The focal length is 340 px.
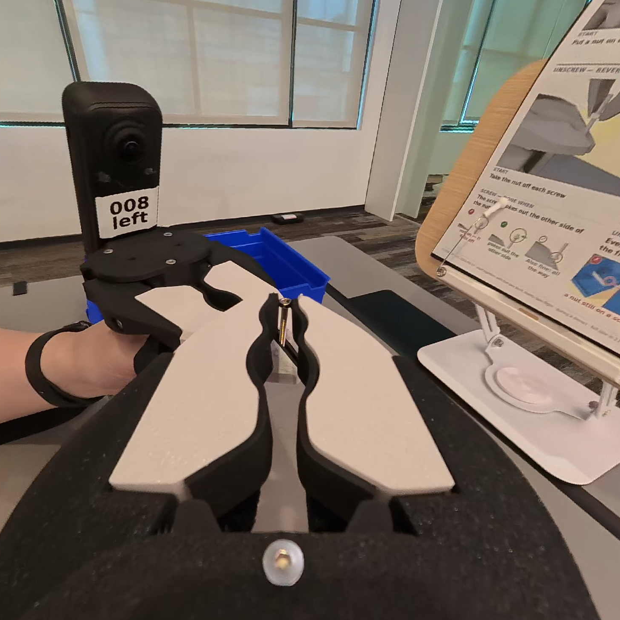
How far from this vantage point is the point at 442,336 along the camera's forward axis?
21.48 inches

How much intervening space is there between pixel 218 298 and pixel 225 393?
0.112m

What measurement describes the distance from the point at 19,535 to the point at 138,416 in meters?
0.027

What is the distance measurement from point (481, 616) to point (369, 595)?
0.047 feet

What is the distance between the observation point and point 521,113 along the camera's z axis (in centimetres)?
38.0

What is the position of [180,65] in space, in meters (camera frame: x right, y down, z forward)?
(-0.922, -1.706, 2.408)

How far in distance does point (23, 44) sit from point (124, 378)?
110.56 inches

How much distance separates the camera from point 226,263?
205 mm

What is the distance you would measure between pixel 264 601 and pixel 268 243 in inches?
22.40

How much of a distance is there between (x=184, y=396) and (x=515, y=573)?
6.8 centimetres

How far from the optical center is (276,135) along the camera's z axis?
9.597 ft

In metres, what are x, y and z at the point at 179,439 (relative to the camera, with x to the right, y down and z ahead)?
(-0.027, 0.027, 0.067)

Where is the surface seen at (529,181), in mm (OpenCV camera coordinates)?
(216, -128, 365)

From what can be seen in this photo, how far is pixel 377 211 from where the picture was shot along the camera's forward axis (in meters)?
3.661

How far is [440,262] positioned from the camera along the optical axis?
1.405ft

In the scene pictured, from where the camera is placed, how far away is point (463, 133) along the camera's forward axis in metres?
4.004

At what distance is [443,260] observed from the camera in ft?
1.387

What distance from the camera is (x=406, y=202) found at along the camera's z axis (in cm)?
370.1
